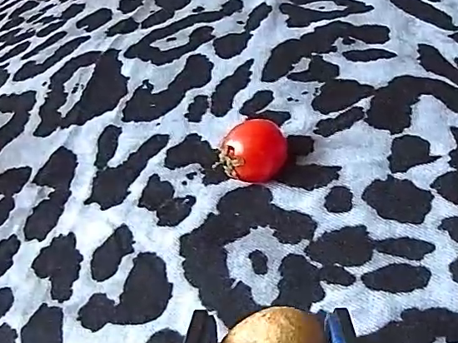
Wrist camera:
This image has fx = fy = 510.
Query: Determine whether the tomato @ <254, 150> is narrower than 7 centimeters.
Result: Yes.
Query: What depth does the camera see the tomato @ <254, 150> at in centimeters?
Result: 20.7 centimeters.
